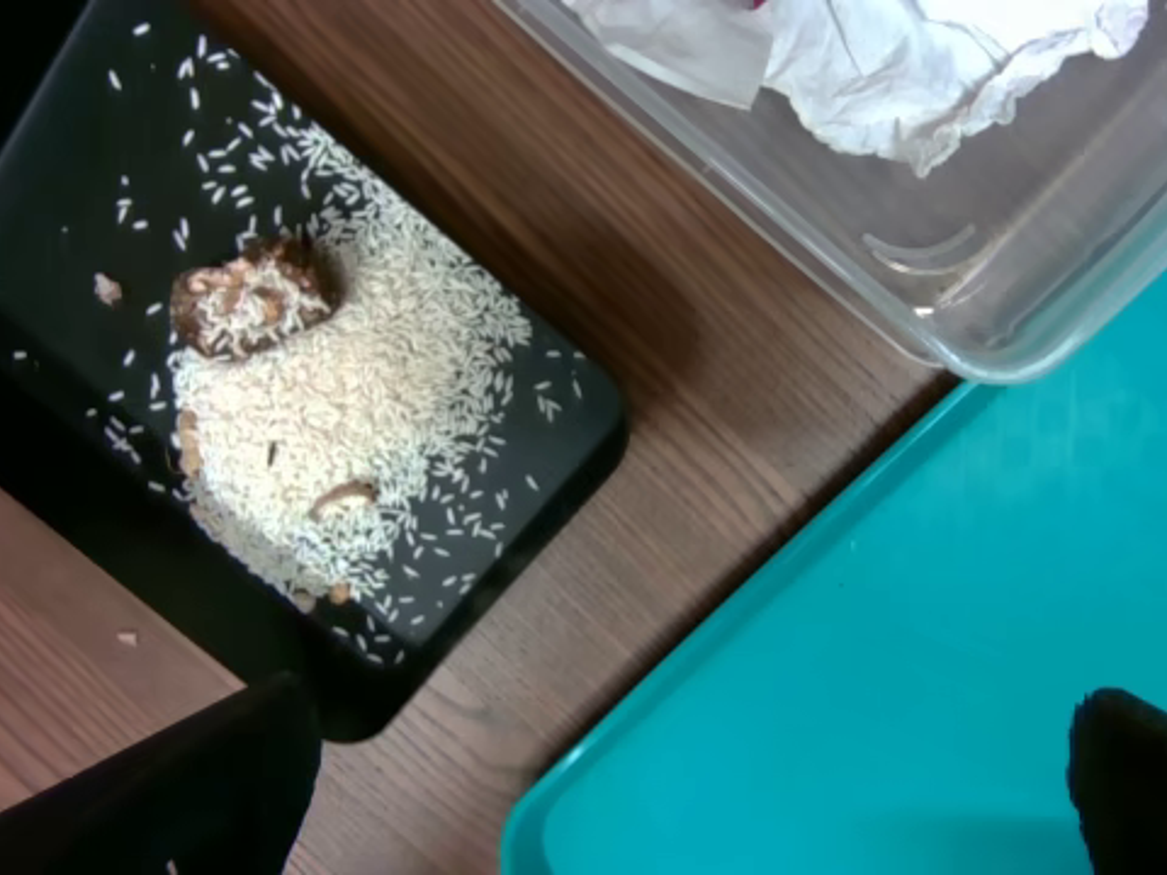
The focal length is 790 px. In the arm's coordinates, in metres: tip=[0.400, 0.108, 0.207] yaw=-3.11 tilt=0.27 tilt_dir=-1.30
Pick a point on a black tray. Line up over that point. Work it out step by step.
Black tray: at (32, 156)
Where the gripper would land: (730, 420)
Error right in the picture ~ -0.276 m
Error up in the picture ~ 0.098 m
Picture right, in the arm's axes = (cos(yaw), sin(yaw)) = (cos(-3.11), sin(-3.11)) = (-1.000, -0.032)
Picture up, in the arm's axes = (-sin(yaw), cos(yaw)) = (0.032, -1.000)
Move = error right * picture right + error up * picture up = -0.276 * (-1.000, -0.032) + 0.098 * (0.032, -1.000) = (0.279, -0.089) m
New position = tip + move = (0.400, 0.108) + (0.279, -0.089) = (0.679, 0.019) m
Distance to move = sqrt(0.279**2 + (-0.089)**2) = 0.293 m
Lined up already (within 0.02 m)? 0.293 >= 0.02, so no
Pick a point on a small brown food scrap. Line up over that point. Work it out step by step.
Small brown food scrap: at (249, 302)
Where the gripper would land: (730, 420)
Error right in the picture ~ -0.175 m
Error up in the picture ~ 0.044 m
Picture right, in the arm's axes = (cos(yaw), sin(yaw)) = (cos(-3.11), sin(-3.11)) = (-1.000, -0.032)
Picture up, in the arm's axes = (-sin(yaw), cos(yaw)) = (0.032, -1.000)
Move = error right * picture right + error up * picture up = -0.175 * (-1.000, -0.032) + 0.044 * (0.032, -1.000) = (0.176, -0.038) m
New position = tip + move = (0.400, 0.108) + (0.176, -0.038) = (0.576, 0.070) m
Distance to move = sqrt(0.176**2 + (-0.038)**2) = 0.180 m
Lined up already (within 0.02 m)? 0.180 >= 0.02, so no
